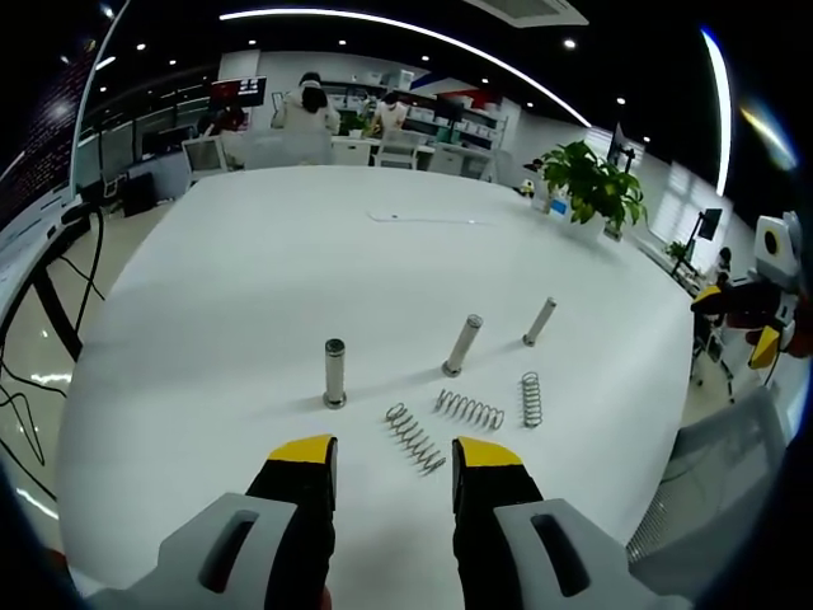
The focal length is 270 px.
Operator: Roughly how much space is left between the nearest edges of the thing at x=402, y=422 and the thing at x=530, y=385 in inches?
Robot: 3.1
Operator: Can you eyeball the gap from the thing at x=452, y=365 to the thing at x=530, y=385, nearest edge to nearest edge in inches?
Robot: 2.4
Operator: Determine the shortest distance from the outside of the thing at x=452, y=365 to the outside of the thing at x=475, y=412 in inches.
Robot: 0.6
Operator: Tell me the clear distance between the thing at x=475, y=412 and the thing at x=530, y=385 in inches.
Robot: 0.7
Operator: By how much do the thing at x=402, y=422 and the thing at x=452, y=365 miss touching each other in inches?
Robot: 1.9
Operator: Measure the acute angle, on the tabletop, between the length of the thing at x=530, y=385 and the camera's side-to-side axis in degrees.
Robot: 76
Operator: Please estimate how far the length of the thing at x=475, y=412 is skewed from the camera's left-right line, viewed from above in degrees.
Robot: 18
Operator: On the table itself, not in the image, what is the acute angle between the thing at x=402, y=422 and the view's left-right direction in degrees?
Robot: 54
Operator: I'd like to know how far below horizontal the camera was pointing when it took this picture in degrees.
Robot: 37
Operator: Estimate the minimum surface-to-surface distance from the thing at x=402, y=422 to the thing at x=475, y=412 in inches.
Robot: 0.8
